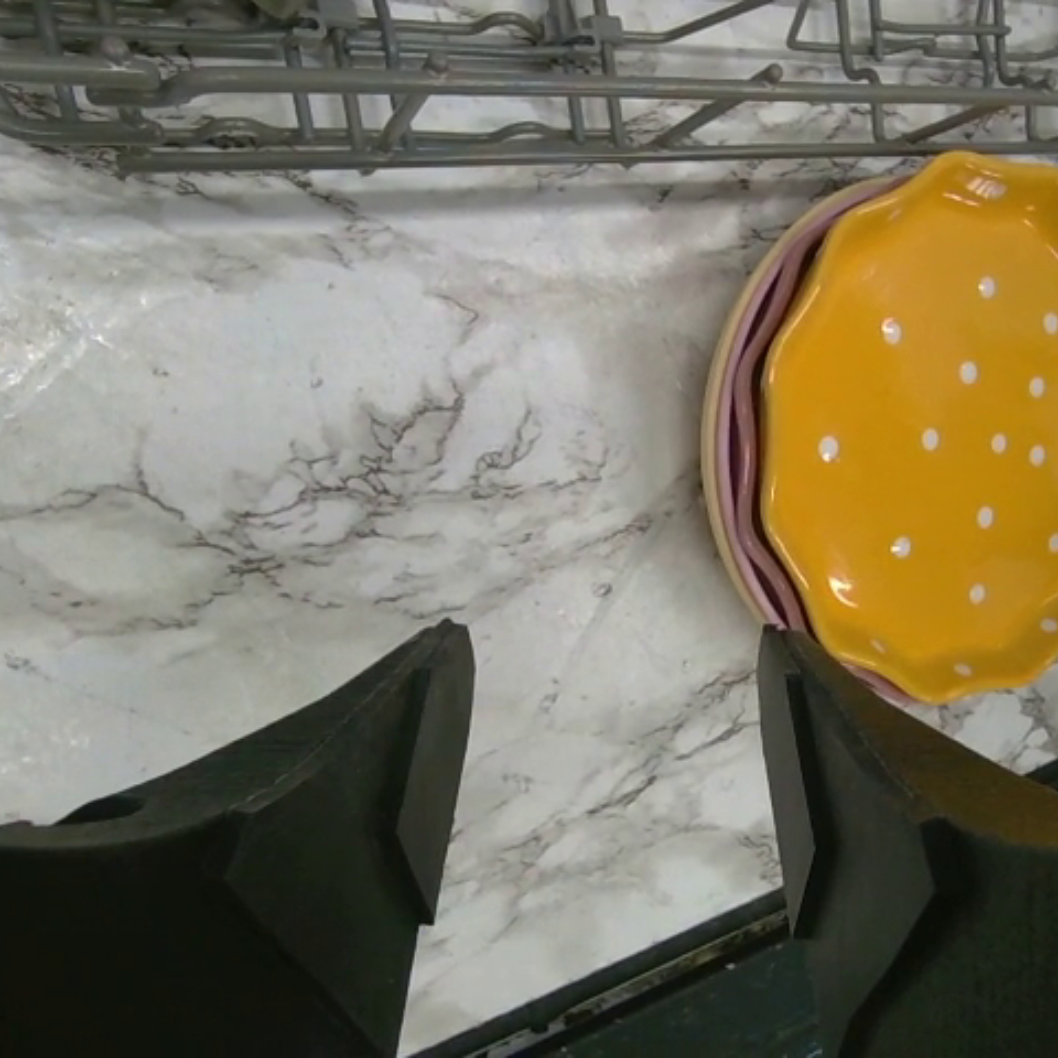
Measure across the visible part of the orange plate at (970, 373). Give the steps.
Real span ≈ 19.2 cm
Edge pixels: (962, 693), (973, 156)
Span in the image = √((973 - 962)² + (693 - 156)²) = 537 px
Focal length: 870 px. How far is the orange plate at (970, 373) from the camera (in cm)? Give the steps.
Depth = focal length · real span / span in the image = 870 · 19.2 / 537 = 31.1 cm
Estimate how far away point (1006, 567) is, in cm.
34.4
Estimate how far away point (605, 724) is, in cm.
32.3
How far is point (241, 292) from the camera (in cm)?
24.6
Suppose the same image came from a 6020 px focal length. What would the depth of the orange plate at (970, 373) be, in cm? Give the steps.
Depth = focal length · real span / span in the image = 6020 · 19.2 / 537 = 215.2 cm
